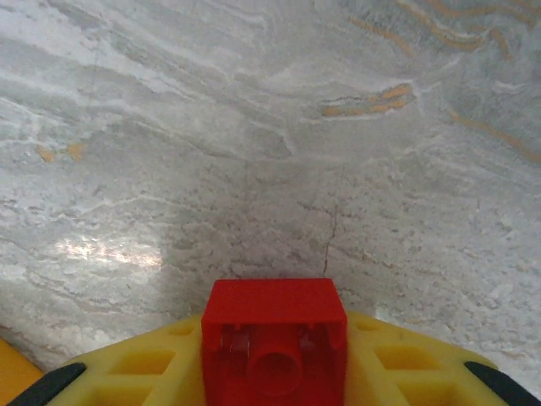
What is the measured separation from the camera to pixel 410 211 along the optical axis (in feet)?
0.30

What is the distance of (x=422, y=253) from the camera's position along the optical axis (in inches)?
3.76

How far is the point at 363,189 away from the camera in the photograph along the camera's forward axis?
90 millimetres

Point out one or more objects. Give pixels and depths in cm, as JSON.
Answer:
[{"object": "small red plastic brick", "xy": [275, 339], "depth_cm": 7.5}]

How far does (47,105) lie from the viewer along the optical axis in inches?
3.26

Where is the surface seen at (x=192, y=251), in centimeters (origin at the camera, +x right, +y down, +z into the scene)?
(-2.2, 1.4, 9.3)

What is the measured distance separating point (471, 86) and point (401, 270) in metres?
0.05

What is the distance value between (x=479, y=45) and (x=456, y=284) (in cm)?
6.6

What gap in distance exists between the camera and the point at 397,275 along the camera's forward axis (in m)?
0.10

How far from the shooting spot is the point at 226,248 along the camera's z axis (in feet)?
0.31

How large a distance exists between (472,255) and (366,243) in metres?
0.03

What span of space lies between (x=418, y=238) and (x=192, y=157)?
0.221 feet

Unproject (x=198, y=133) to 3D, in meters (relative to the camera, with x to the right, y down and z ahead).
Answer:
(-0.019, -0.018, 0.086)

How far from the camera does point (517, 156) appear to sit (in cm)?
9.0

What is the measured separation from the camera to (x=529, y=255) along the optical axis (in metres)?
0.10
